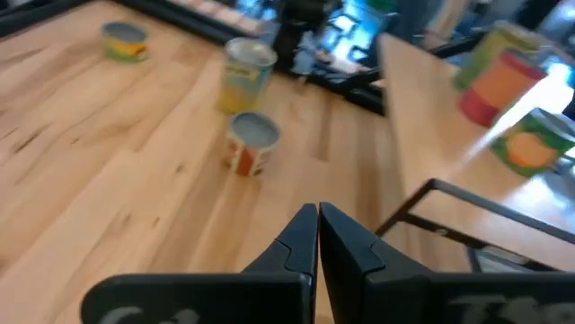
Prompt: I'd like to know the width of the red-labelled can at [512, 75]. I need it in inches. Number only.
Response: 2.0

Prompt: Which sits closer to the camera, the green-labelled can at [535, 142] or the yellow-green can at [252, 58], in this frame?
Response: green-labelled can

Prompt: Report the depth value at the red-labelled can at [512, 75]. I need it in inches. Number only.
Response: 13.3

